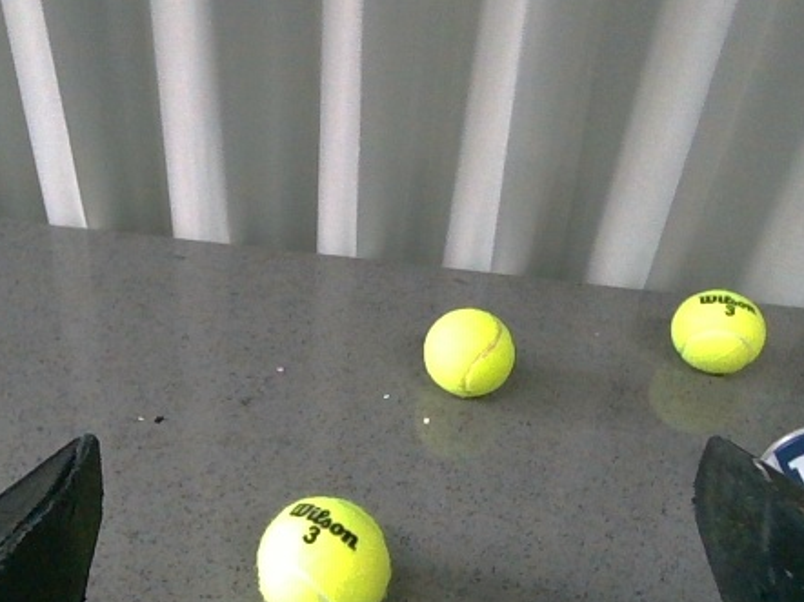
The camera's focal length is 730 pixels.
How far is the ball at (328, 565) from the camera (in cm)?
36.8
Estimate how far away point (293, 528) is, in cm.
36.6
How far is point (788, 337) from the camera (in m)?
0.66
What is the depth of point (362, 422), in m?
0.53
